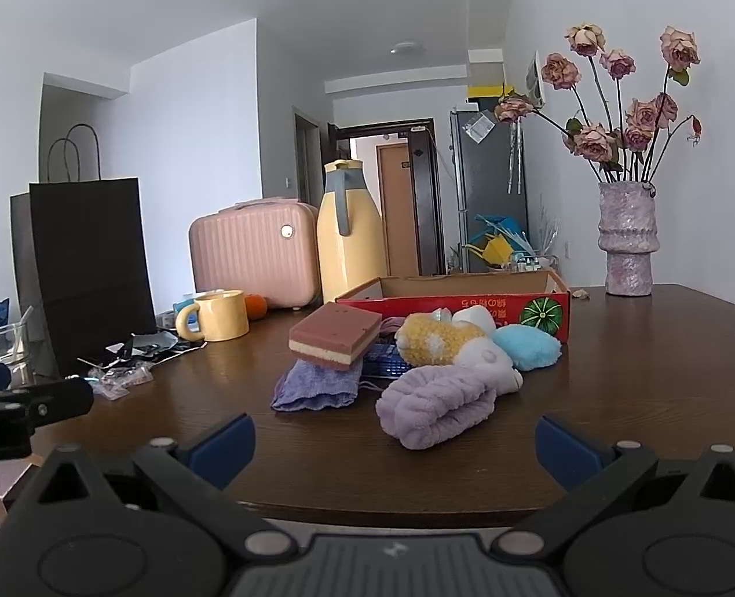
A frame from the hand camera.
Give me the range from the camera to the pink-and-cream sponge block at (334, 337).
17.5 in.
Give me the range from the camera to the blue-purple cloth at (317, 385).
16.9 in.
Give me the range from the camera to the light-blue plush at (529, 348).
18.1 in.
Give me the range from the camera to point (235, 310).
29.8 in.
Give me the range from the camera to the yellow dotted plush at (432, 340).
17.2 in.
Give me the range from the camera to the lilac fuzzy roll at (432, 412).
12.3 in.
